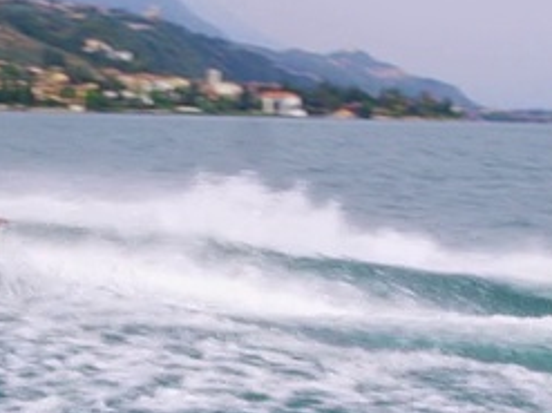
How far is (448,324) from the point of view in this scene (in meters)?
15.3

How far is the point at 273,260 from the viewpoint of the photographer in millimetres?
18825

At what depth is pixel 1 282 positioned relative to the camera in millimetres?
16249

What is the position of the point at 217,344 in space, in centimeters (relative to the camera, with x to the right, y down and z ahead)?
(-59, 142, 1354)

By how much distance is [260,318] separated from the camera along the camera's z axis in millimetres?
15281

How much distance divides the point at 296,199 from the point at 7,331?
15559 millimetres

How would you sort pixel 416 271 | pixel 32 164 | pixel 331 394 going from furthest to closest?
pixel 32 164 → pixel 416 271 → pixel 331 394

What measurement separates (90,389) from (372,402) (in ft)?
8.08

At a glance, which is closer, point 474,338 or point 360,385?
point 360,385

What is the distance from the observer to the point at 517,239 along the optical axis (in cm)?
2821

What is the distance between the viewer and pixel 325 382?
1223cm

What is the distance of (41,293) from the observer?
51.7 feet

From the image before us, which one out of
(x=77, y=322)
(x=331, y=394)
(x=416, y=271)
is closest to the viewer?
(x=331, y=394)

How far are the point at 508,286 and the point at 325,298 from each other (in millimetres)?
2781

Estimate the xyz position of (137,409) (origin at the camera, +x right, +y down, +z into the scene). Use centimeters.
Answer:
(-115, 169, 1100)

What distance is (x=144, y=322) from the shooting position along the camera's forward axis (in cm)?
1437

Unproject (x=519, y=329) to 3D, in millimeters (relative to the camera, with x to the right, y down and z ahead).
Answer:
(2780, 1407, 15278)

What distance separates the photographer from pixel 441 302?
1701cm

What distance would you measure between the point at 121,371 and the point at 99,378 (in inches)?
13.2

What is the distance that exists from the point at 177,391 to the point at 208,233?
9.46 m

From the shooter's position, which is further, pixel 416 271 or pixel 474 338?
pixel 416 271

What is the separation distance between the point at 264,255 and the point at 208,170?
31.9 m
